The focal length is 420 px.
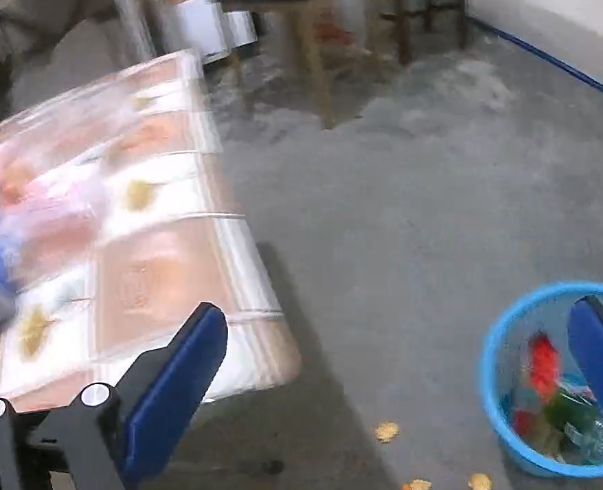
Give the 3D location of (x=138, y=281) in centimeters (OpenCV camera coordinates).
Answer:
(-10.2, 2.4, 24.8)

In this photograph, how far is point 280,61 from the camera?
5.215 feet

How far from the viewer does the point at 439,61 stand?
137.3cm

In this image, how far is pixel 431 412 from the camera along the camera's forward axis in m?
0.608

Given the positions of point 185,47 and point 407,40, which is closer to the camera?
point 407,40

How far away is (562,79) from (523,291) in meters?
0.894

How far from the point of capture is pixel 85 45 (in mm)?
1384

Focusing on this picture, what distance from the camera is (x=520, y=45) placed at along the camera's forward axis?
1.334 meters

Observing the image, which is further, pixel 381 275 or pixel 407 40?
pixel 407 40

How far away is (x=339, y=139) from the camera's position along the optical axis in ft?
3.823

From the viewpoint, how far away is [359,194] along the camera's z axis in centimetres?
99.5

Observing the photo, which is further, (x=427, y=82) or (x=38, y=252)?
(x=427, y=82)

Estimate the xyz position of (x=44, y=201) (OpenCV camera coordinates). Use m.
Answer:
(-0.255, -0.031, 0.359)

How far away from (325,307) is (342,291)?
0.047 m

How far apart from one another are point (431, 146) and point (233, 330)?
95.9 cm

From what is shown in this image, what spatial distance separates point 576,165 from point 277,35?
1.153 meters

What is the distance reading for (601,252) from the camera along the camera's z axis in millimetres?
687

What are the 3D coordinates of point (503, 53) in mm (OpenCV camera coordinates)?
(728, -703, 1319)

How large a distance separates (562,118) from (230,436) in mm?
1148

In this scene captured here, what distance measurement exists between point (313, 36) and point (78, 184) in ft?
2.818

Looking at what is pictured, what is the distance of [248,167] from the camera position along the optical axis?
1.185 meters

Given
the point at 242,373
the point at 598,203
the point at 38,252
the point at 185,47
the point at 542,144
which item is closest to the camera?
the point at 242,373

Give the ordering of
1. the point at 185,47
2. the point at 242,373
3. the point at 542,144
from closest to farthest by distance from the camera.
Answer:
the point at 242,373 → the point at 542,144 → the point at 185,47
